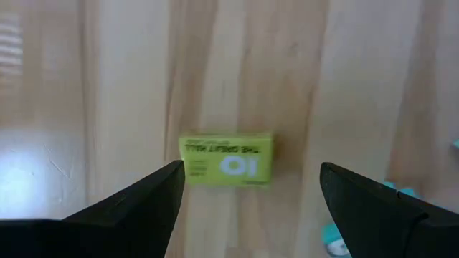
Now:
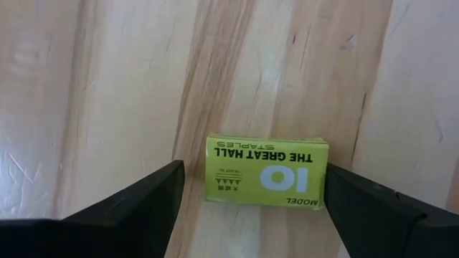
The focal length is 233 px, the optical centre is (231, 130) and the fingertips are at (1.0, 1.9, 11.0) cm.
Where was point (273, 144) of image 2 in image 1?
[228, 140]
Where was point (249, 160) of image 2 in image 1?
[211, 153]
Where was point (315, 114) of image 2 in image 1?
[271, 108]
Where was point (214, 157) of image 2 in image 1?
[185, 151]
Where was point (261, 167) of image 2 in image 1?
[221, 157]
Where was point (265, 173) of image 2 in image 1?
[224, 162]
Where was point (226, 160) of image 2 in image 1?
[194, 154]
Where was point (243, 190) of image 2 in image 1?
[208, 175]
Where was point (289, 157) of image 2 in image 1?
[241, 149]
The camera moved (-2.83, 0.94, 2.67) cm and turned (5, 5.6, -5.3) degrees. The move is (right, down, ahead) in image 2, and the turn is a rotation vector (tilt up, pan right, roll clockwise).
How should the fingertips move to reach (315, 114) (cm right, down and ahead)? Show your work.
In image 1: (271, 108)
Lens distortion: small
With the camera's turn undone = (271, 108) rotated by (-5, -5.6, 5.3) degrees = (249, 131)
Disparity in x = 249 - 315 = -66 px
Pixels from centre = 249 - 231 = 18 px
Depth = (focal length × move right - pixels from centre × move ahead) / disparity = (233 × (-2.83) - 18 × 2.67) / (-66) = (-659.39 - 48.06) / (-66) = -707.45 / (-66) = 10.7 cm
Right of the camera = (x - centre x) × depth / focal length = (315 - 231) × 10.7 / 233 = 3.9 cm
Down from the camera = (y - centre y) × depth / focal length = (114 - 130) × 10.7 / 233 = -0.7 cm
From the fingertips = (right, down, depth) - fingertips = (3.9, -0.7, 10.7) - (1.0, 1.9, 11.0) = (2.9, -2.6, -0.3) cm
Would closing now pinch that exact spot? no
